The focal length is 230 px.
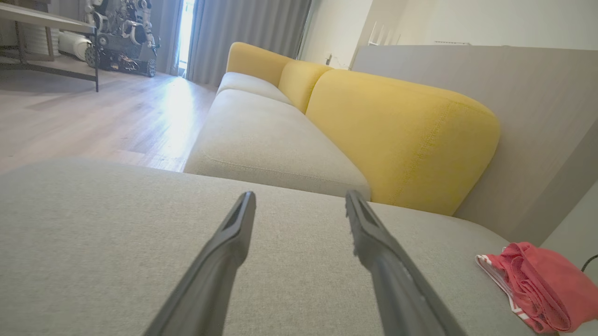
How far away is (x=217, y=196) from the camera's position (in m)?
0.367

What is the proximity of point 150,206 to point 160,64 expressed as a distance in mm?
3553

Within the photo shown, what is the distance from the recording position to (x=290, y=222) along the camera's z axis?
0.350 m

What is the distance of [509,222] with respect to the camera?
668 mm

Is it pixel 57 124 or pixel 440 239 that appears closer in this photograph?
pixel 440 239

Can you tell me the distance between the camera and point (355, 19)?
5.984 feet

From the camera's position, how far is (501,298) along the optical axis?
1.096ft

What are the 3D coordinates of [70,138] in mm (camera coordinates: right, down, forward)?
(-1092, -188, 1044)

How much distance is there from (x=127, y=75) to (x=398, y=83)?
9.367ft

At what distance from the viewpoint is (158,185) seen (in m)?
0.353

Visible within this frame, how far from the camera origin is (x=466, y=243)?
471 millimetres

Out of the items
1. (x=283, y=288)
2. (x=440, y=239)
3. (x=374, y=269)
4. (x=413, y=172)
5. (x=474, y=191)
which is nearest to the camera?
(x=374, y=269)

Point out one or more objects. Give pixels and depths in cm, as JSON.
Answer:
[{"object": "yellow backrest", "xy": [401, 135], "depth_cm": 71.7}]

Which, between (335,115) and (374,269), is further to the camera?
(335,115)

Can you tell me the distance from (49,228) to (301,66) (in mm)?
2037

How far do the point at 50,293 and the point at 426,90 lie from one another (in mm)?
908

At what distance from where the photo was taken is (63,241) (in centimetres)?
22.0

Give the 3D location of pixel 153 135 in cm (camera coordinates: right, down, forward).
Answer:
(-86.9, -25.9, 135.4)
